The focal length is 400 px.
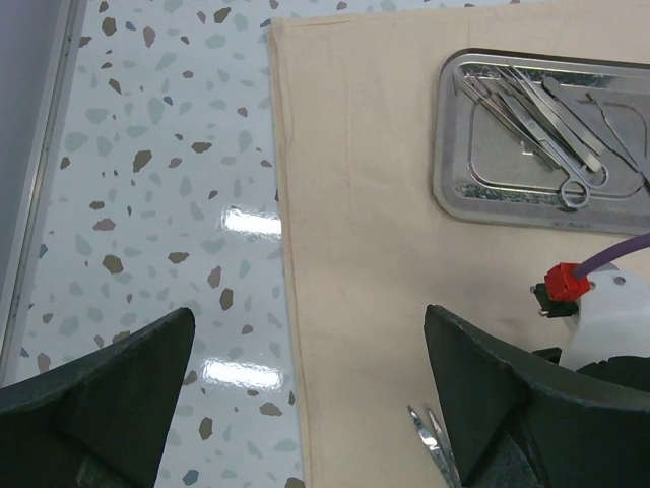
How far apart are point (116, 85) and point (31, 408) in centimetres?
39.8

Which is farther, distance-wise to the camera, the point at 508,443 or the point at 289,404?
the point at 289,404

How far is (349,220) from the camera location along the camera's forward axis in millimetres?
373

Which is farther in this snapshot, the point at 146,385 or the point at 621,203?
the point at 621,203

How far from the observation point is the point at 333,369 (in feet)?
1.189

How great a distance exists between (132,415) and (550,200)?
38.8 cm

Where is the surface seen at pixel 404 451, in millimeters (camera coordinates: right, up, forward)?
(66, -186, 357)

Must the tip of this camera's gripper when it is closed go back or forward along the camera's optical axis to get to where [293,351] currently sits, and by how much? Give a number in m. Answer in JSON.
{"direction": "forward", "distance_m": 0.216}

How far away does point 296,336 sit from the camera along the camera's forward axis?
365 mm

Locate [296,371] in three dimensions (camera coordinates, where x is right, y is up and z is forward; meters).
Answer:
(-0.033, -0.114, 0.362)

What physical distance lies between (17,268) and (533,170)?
0.500m

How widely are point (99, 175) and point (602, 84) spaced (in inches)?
19.53

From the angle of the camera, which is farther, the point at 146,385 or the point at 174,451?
the point at 174,451

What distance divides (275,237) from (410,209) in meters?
0.130

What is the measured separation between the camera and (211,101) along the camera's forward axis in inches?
14.99

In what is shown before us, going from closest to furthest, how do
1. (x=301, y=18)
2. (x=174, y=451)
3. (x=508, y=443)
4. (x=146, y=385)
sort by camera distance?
(x=508, y=443), (x=146, y=385), (x=174, y=451), (x=301, y=18)

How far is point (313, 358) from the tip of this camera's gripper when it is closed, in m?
0.229

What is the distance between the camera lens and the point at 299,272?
1.211ft

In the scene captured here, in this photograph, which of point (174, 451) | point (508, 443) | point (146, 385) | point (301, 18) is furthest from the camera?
point (301, 18)

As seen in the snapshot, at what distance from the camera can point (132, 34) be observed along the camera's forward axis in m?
0.385

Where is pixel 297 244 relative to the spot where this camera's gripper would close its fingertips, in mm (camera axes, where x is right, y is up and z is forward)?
(-24, 27, 223)

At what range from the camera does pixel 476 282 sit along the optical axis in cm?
36.9

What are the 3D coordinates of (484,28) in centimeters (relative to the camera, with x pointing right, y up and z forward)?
(15.2, 21.6, 38.8)

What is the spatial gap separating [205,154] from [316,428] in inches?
10.86

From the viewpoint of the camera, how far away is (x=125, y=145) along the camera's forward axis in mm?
377

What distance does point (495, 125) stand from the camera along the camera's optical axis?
37.9 centimetres

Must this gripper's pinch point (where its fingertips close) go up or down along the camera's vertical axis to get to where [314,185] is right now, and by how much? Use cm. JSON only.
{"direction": "up", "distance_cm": 8.3}
